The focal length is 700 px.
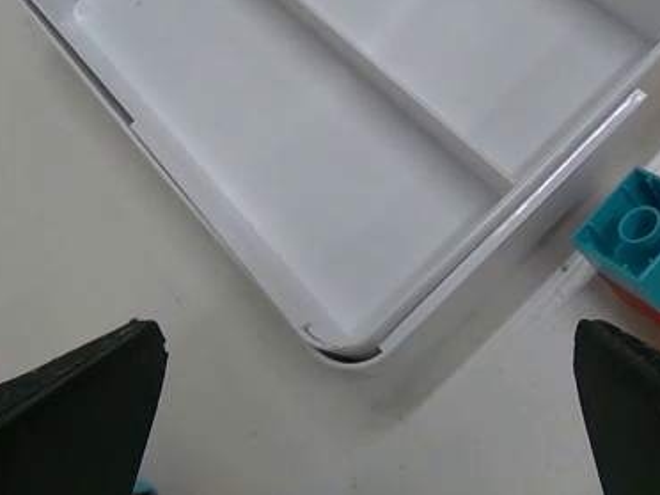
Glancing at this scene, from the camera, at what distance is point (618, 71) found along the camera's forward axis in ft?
0.813

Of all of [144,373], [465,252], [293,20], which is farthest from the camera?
[293,20]

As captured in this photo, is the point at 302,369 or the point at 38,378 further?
the point at 302,369

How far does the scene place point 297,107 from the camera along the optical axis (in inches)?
11.75

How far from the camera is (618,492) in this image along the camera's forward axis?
0.390 ft

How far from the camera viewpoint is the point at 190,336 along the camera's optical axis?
29.7 centimetres

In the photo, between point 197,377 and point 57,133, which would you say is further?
point 57,133

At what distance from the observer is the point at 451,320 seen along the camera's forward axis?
240 mm

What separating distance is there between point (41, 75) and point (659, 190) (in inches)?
12.16

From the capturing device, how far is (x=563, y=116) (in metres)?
0.251

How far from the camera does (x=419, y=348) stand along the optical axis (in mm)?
239

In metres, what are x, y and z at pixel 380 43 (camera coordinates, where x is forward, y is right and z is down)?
(0.291, 0.021, -0.085)

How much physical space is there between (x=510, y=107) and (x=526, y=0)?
0.046 m

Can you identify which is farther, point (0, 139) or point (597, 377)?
point (0, 139)

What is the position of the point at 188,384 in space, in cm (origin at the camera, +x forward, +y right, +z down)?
(29.1, -5.8, 5.7)

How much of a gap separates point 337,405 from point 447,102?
125 millimetres

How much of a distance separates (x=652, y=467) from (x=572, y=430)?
0.134 metres

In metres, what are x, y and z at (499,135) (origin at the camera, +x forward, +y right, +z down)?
(0.259, 0.064, -0.042)

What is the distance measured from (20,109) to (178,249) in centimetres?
13.2

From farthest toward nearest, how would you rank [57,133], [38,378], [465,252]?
[57,133] → [465,252] → [38,378]

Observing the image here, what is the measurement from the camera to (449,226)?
0.257m

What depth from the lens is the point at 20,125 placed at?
0.369 meters

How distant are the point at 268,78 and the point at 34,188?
0.134 metres
